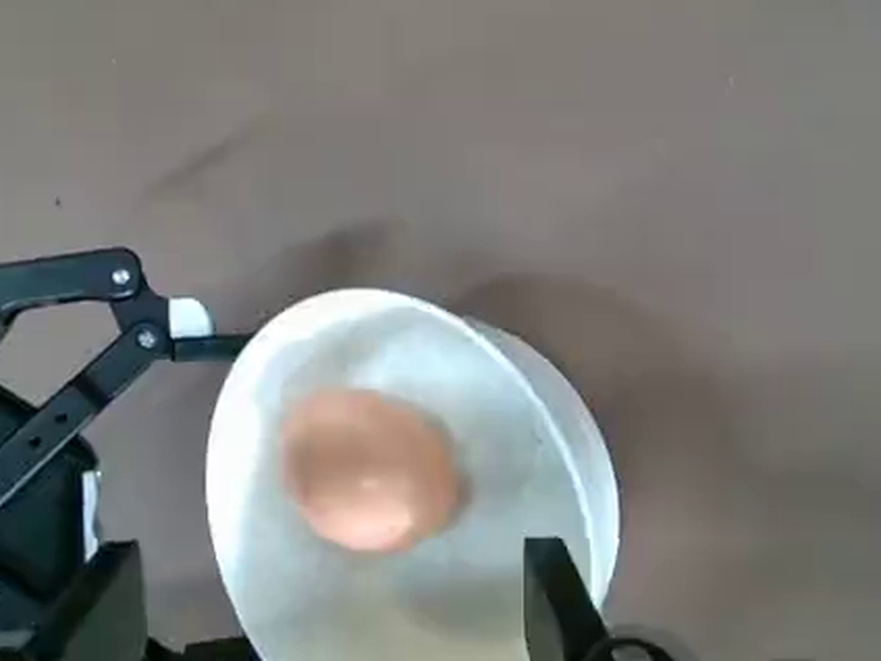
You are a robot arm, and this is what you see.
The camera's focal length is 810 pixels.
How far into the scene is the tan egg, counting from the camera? Roughly 21.4cm from the viewpoint.
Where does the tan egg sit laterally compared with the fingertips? 0.5cm right, roughly.
